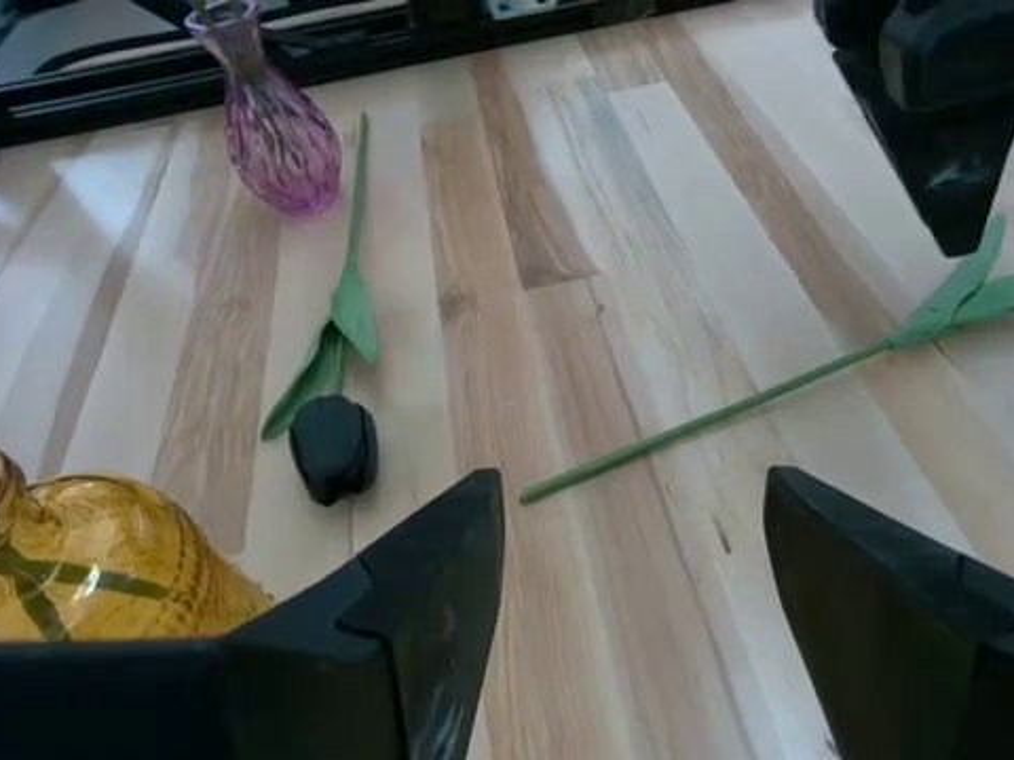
<question>Rotating the image by a half turn, which half holds the yellow-orange flower at (795, 381), right or left?</question>
<answer>Left</answer>
<question>For someone standing behind the camera and facing the same way, is the black flower at (328, 442) to their left or right of the yellow-orange flower at (795, 381)?</question>
<answer>Left</answer>
